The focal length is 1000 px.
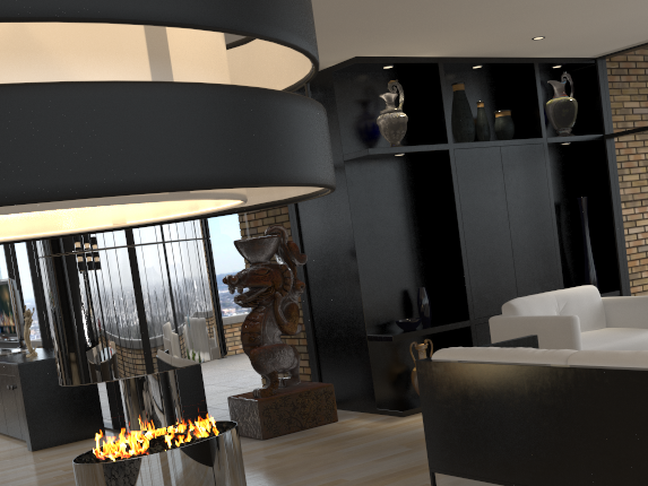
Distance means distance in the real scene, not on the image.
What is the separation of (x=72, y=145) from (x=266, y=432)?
7.02m

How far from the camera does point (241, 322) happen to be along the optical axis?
27.1 feet

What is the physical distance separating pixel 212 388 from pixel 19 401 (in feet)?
5.54

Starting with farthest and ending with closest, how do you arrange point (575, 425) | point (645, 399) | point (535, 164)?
point (535, 164), point (575, 425), point (645, 399)

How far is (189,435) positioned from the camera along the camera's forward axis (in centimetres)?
489

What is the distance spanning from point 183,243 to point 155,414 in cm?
83

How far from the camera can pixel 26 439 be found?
851 centimetres

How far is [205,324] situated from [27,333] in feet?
15.1

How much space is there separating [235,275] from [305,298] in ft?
3.31

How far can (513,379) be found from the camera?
14.3 feet

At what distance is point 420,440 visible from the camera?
661cm

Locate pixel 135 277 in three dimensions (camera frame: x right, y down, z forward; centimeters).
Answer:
(-85, 16, 464)

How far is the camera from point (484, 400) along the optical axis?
14.9ft

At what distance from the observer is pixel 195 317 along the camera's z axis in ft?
15.9

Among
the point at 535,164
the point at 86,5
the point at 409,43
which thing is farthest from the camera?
the point at 535,164

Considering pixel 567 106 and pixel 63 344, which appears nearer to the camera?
pixel 63 344

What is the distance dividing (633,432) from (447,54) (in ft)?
15.4

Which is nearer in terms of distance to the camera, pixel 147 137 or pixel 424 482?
pixel 147 137

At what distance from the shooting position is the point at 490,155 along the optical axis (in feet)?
26.8

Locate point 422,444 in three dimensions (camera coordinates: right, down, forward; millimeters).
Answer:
(643, 1326, 6459)

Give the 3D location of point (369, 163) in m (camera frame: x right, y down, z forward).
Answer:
(0.36, -0.63, 7.98)

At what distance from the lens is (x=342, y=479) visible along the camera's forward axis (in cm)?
581

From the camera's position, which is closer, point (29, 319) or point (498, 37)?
point (498, 37)
